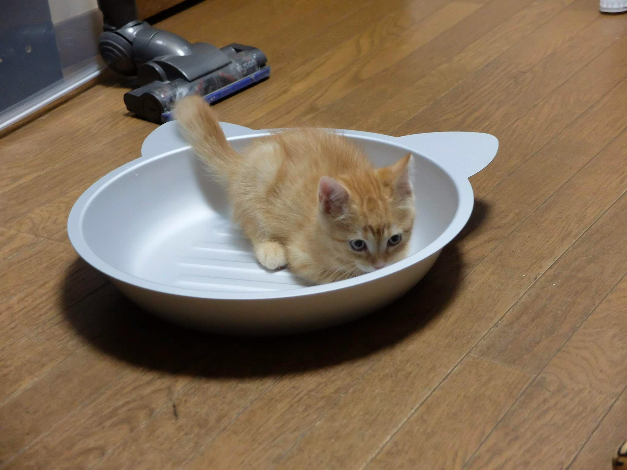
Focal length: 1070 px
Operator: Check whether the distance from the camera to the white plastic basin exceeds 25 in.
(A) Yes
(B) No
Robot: (A)
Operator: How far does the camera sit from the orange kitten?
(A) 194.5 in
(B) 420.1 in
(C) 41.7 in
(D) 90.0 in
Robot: (C)
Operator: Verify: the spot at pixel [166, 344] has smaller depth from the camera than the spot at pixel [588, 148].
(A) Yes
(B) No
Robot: (A)
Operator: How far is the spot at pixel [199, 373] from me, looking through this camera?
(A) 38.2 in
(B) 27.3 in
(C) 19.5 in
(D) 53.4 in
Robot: (A)
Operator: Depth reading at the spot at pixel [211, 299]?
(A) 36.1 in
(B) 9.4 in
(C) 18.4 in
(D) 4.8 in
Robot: (A)
